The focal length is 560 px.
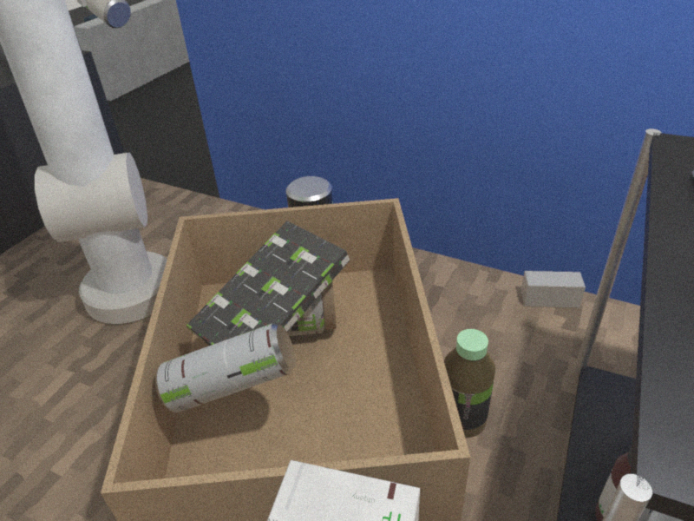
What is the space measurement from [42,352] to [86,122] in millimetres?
314

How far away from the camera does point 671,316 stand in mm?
311

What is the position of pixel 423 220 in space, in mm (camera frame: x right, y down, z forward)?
(161, -85, 1178)

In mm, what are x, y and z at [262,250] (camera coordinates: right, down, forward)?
(-104, -12, 689)

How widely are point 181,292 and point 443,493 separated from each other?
404mm

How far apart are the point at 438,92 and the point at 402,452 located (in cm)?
65.1

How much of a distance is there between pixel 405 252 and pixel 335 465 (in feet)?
0.989

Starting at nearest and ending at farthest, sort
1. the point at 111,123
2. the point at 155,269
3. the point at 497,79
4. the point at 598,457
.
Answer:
the point at 598,457, the point at 155,269, the point at 497,79, the point at 111,123

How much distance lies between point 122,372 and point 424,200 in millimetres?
676

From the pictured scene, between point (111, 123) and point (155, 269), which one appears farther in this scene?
point (111, 123)

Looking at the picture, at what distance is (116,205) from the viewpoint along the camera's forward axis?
687mm

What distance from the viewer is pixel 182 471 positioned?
59.3 centimetres

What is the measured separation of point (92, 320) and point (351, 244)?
1.246ft

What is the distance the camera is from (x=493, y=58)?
920 millimetres

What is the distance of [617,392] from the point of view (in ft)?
2.073

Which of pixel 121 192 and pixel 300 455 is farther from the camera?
pixel 121 192

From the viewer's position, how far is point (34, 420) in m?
0.658

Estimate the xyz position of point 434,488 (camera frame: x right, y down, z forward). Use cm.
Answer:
(7.5, 19.7, 48.5)

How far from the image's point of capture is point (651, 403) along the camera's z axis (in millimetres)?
267

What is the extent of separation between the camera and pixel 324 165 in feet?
3.995

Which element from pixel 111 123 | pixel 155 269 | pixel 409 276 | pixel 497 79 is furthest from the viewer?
pixel 111 123

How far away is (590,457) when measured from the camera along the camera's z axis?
0.572m

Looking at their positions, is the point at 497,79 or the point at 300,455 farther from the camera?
the point at 497,79
